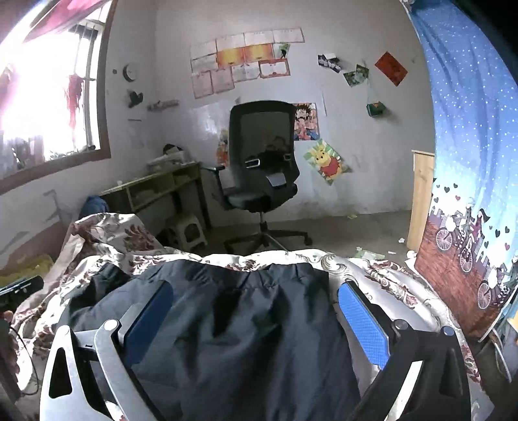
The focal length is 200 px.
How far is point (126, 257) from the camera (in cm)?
60.7
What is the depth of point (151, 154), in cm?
160.0
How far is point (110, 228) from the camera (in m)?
0.629
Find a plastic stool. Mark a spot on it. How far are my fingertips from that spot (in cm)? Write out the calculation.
Where the fingertips would meet: at (256, 279), depth ≈ 12.9 cm
Plastic stool: at (186, 227), depth ≈ 161.4 cm
Ahead = object depth − fingertip depth = 161.4 − 12.9 = 148.5 cm
Right of the fingertips ≈ -58.2 cm
Down from the fingertips ≈ -1.8 cm
Straight-line distance = √(ahead² + right² + down²) = √(148.5² + (-58.2)² + (-1.8)²) = 159.5 cm
